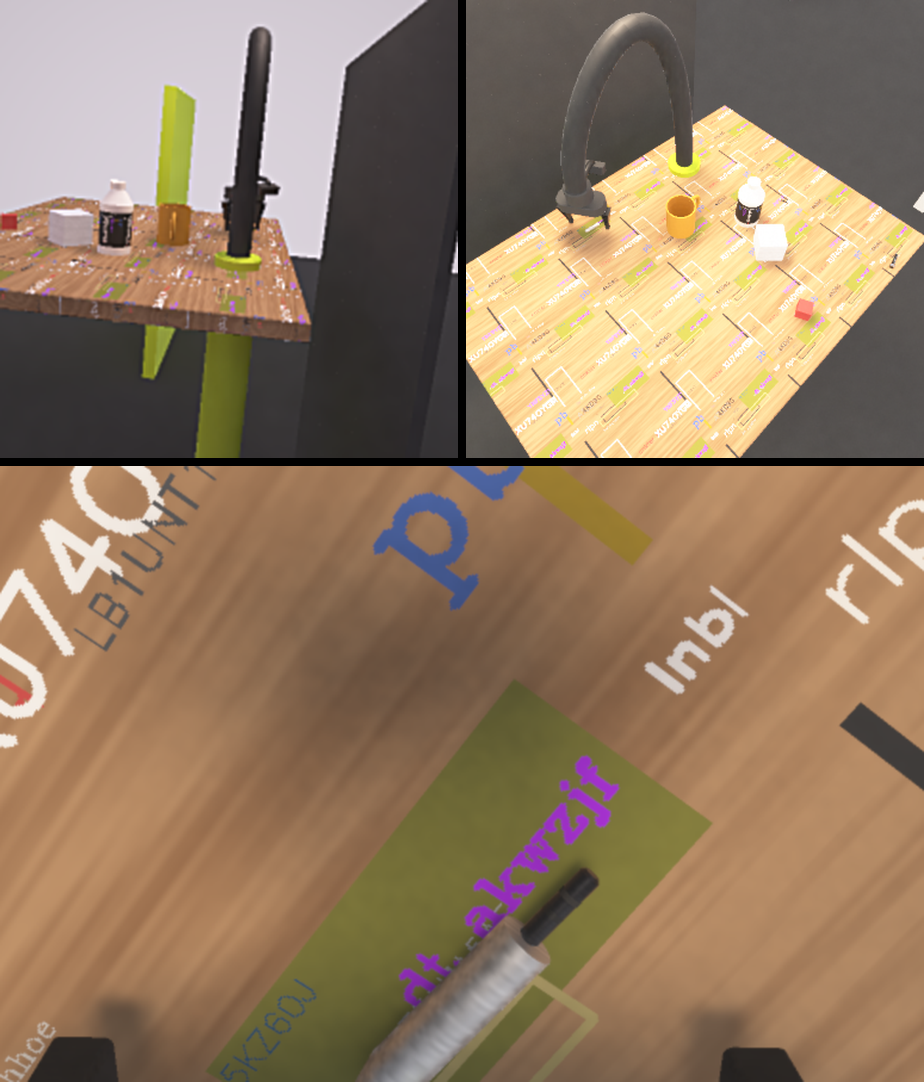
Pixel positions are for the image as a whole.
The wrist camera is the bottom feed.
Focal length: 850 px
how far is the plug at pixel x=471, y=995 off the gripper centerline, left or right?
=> Right: 0.8 cm.
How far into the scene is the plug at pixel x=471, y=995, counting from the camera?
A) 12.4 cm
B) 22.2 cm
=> A
